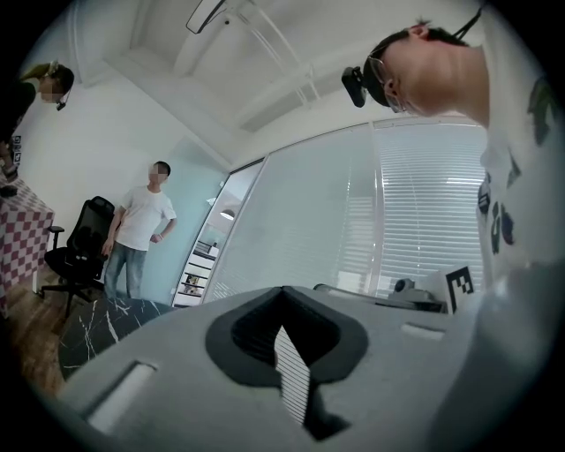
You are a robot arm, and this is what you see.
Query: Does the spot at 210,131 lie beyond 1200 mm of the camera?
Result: Yes.
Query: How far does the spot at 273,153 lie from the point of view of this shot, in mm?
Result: 1423
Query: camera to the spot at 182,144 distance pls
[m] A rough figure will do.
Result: 1.47
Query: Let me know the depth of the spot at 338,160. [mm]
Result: 820
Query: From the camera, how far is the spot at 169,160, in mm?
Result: 1373
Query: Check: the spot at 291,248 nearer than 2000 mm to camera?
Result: Yes.
